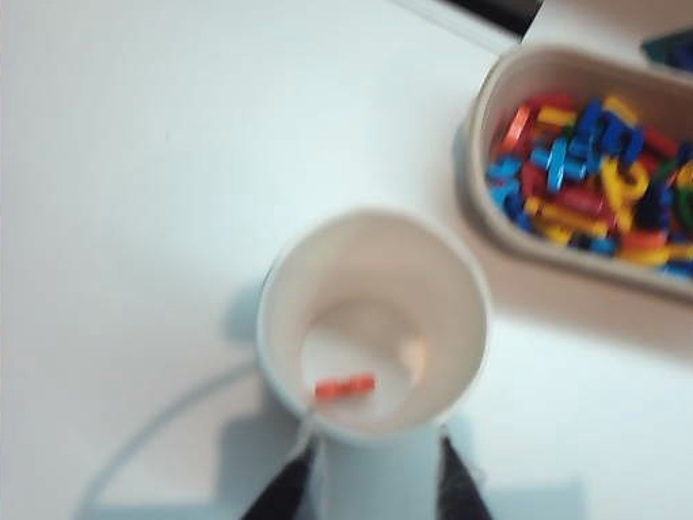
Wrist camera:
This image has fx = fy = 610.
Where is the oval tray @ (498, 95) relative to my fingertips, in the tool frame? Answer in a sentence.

Shift 35 mm right, 29 mm down and 218 mm forward.

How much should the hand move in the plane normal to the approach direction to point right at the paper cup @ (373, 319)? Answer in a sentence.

The alignment correction needed for the paper cup @ (373, 319) in the tool frame is 20 mm left and 103 mm down.

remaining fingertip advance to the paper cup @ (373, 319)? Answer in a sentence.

It's 141 mm.

